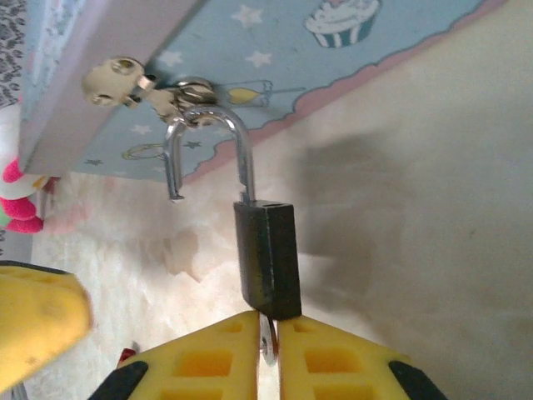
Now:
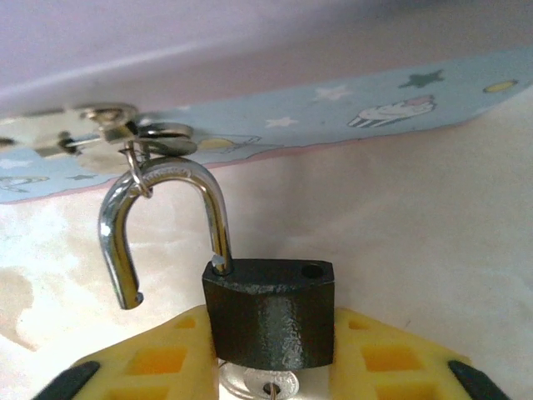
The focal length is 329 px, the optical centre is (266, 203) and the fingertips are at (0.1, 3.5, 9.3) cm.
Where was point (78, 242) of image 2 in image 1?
[218, 203]
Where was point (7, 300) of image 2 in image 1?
[188, 248]
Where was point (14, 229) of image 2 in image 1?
[190, 200]
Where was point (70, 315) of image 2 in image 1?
[214, 255]
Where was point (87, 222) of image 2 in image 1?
[222, 188]
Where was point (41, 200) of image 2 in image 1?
[201, 177]
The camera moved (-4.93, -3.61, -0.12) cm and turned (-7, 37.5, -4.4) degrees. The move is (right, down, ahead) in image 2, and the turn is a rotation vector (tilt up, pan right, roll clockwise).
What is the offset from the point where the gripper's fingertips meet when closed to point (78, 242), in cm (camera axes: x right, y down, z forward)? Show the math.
Same point in image 1: (218, 203)
Lens distortion: small
Without the rotation = (218, 203) rotated by (7, -37.5, 4.4) degrees = (-72, 136)
Disparity in x = -72 - 78 = -150 px
Pixels from centre = -72 - 266 = -338 px
Depth = (focal length * move right - pixels from centre * move ahead) / disparity = (329 * (-4.93) - (-338) * (-0.12)) / (-150) = (-1621.97 - 40.56) / (-150) = -1662.53 / (-150) = 11.1 cm
Right of the camera = (x - centre x) * depth / focal length = (78 - 266) * 11.1 / 329 = -6.3 cm
Down from the camera = (y - centre y) * depth / focal length = (242 - 203) * 11.1 / 329 = 1.3 cm
Offset = (right, down, depth) - fingertips = (-6.3, 1.3, 11.1) - (0.1, 3.5, 9.3) = (-6.4, -2.2, 1.8) cm
Would closing now pinch that exact spot? no
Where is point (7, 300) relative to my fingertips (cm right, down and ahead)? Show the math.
Same point in image 1: (188, 248)
Lens distortion: small
Without the rotation = (188, 248) rotated by (7, -37.5, 4.4) degrees = (-139, 198)
Disparity in x = -139 - 7 = -146 px
Pixels from centre = -139 - 266 = -405 px
Depth = (focal length * move right - pixels from centre * move ahead) / disparity = (329 * (-4.93) - (-405) * (-0.12)) / (-146) = (-1621.97 - 48.6) / (-146) = -1670.57 / (-146) = 11.4 cm
Right of the camera = (x - centre x) * depth / focal length = (7 - 266) * 11.4 / 329 = -9.0 cm
Down from the camera = (y - centre y) * depth / focal length = (300 - 203) * 11.4 / 329 = 3.4 cm
Offset = (right, down, depth) - fingertips = (-9.0, 3.4, 11.4) - (0.1, 3.5, 9.3) = (-9.1, -0.1, 2.1) cm
Would closing now pinch that exact spot? no
